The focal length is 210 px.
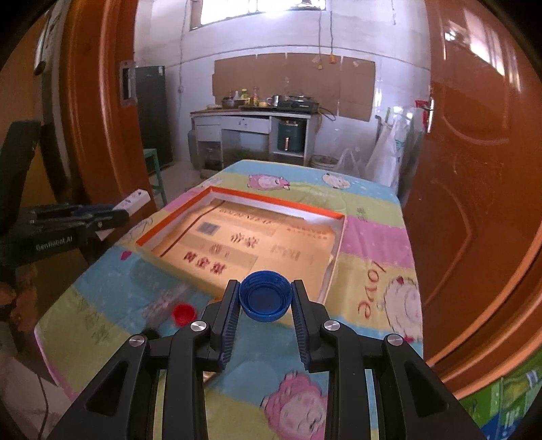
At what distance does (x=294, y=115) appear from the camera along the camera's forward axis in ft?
4.775

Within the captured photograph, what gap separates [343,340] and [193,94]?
9.619ft

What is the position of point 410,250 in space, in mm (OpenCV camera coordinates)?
(278, 37, 337)

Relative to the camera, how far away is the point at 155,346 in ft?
0.202

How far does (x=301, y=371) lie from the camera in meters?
0.181

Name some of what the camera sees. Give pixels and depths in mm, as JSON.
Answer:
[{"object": "red cap", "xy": [183, 313], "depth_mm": 229}, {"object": "blue bottle cap", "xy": [265, 300], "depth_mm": 118}, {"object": "kitchen counter", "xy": [251, 113], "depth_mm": 1568}, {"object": "cartoon-print tablecloth", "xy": [373, 237], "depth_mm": 367}]

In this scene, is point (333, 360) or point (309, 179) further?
point (309, 179)

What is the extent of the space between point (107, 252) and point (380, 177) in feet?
4.948

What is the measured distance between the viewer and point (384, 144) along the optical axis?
117.2 centimetres

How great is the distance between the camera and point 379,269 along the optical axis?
0.300 m

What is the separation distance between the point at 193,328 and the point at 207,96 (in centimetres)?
276.5

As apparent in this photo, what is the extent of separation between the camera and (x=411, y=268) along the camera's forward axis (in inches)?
11.73

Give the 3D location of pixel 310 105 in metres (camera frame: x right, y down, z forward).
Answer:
(0.337, -1.001, 1.409)

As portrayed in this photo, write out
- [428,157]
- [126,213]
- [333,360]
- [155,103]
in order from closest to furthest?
[333,360] < [126,213] < [428,157] < [155,103]

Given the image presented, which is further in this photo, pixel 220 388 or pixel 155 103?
pixel 155 103

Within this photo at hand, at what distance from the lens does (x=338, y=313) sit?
240mm

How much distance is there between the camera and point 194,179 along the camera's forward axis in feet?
7.268

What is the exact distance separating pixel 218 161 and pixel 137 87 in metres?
1.458
